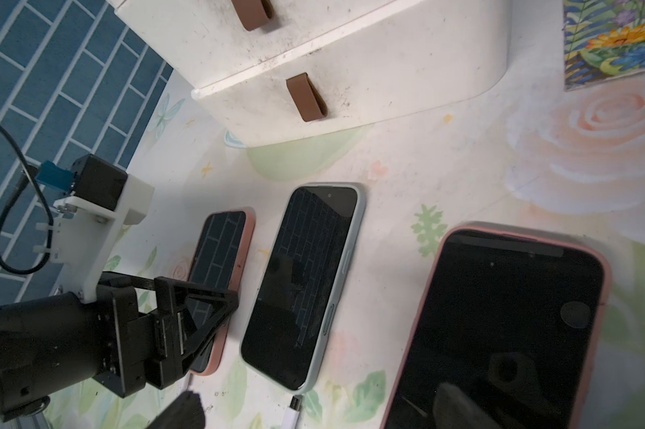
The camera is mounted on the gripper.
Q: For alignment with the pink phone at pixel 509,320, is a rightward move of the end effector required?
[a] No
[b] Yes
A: b
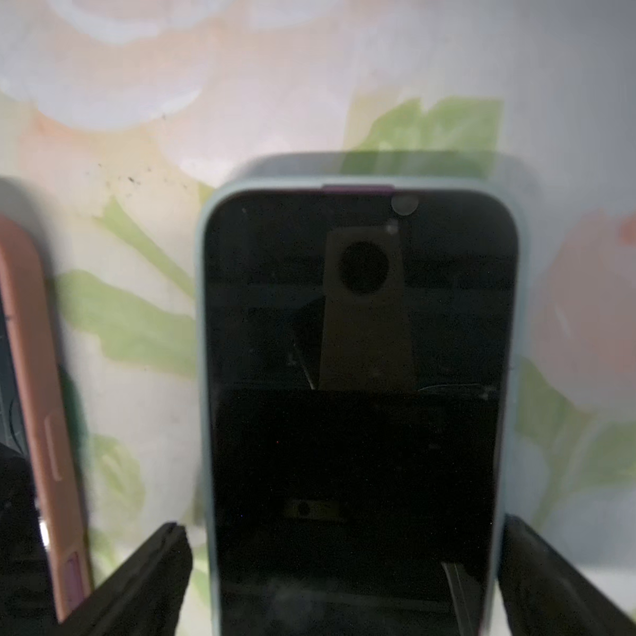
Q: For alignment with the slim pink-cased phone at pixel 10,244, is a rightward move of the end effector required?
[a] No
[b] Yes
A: a
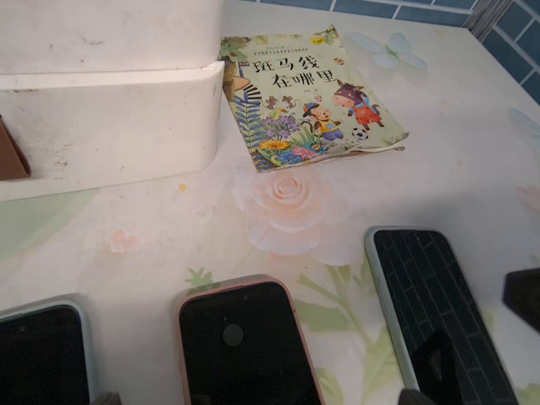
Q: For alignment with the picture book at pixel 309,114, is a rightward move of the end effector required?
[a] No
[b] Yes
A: b
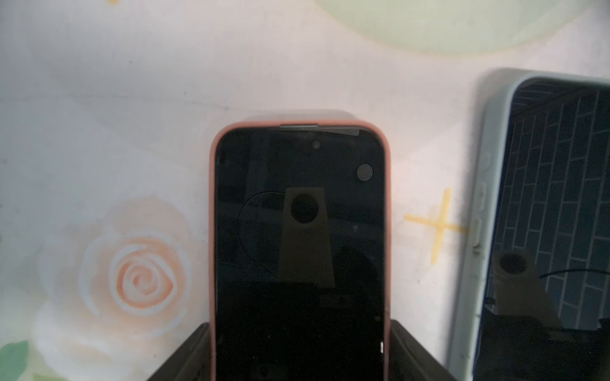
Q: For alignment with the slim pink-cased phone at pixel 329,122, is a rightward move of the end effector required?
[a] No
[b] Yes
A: b
